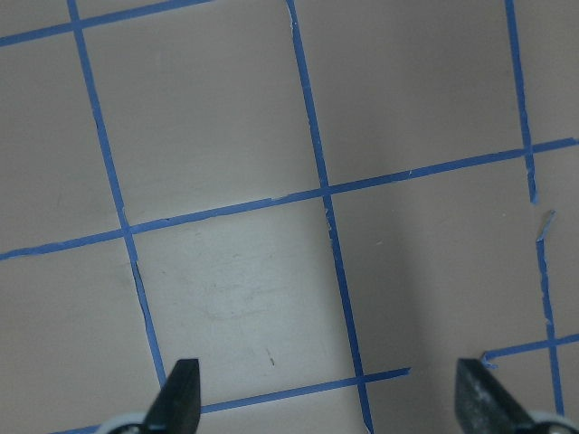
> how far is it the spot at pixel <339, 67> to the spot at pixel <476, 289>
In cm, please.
I'd say 31.1 centimetres.
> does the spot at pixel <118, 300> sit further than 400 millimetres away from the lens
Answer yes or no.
Yes.
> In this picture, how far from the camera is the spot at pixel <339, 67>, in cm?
Its depth is about 47.8 centimetres.
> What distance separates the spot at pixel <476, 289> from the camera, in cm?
51.0 centimetres.
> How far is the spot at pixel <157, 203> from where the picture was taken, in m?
The depth is 0.495 metres.
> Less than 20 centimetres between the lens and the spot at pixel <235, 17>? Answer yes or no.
No.
